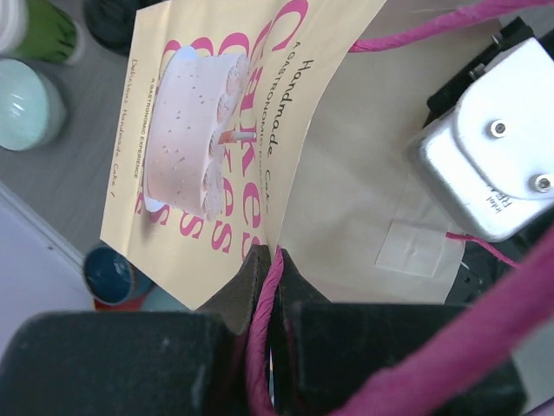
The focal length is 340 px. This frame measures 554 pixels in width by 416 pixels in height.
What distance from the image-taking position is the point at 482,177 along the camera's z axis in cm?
10.2

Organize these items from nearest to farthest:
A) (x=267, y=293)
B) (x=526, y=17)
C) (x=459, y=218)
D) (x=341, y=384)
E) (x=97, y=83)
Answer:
(x=341, y=384) → (x=267, y=293) → (x=459, y=218) → (x=526, y=17) → (x=97, y=83)

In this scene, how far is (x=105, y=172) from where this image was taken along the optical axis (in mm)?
471

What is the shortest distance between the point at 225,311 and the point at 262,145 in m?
0.07

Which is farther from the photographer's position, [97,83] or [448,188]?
[97,83]

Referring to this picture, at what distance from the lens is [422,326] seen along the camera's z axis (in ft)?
0.11

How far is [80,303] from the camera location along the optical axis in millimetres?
519

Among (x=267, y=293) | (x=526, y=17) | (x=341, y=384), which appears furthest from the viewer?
(x=526, y=17)

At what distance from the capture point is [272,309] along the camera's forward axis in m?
0.08

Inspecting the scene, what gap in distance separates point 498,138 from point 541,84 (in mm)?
18

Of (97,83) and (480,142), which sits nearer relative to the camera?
(480,142)

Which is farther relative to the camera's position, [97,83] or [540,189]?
[97,83]

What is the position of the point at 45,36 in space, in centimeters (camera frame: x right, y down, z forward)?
(-26.4, -19.6, 38.5)

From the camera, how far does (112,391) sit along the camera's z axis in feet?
0.10

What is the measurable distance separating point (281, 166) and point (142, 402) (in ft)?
0.33

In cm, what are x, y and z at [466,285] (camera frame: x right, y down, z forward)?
(21.7, 8.8, 38.6)

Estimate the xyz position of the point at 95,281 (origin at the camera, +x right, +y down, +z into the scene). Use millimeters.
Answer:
(-232, 94, 431)

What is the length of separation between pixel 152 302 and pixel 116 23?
347 millimetres

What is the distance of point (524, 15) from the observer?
0.34m

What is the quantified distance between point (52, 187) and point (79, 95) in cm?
13.9

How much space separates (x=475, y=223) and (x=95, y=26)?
452mm

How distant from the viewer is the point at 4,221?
20.97 inches

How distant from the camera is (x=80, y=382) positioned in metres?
0.03
